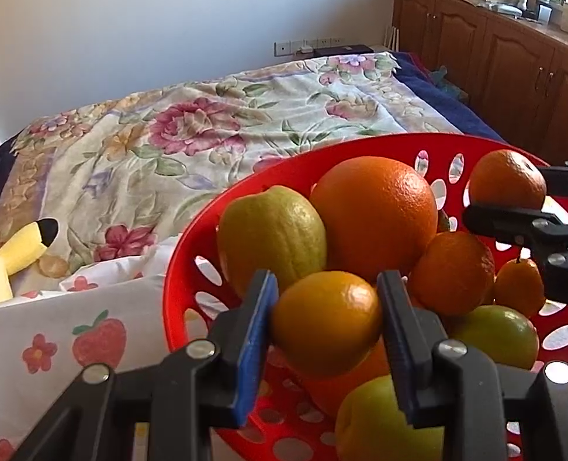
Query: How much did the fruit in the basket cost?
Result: The photo can't show what the fruit cost.
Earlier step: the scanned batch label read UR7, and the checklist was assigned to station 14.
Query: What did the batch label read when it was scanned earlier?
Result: UR7
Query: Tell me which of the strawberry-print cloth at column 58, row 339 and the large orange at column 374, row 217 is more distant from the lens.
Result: strawberry-print cloth
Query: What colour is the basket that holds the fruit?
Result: The basket is red.
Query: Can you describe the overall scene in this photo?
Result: A basket of assorted fruit sits on patterned fabric, with gripper jaws reaching over it and one fruit between the nearest pair. Behind it are a floral cloth, a plain wall and wooden cabinets.
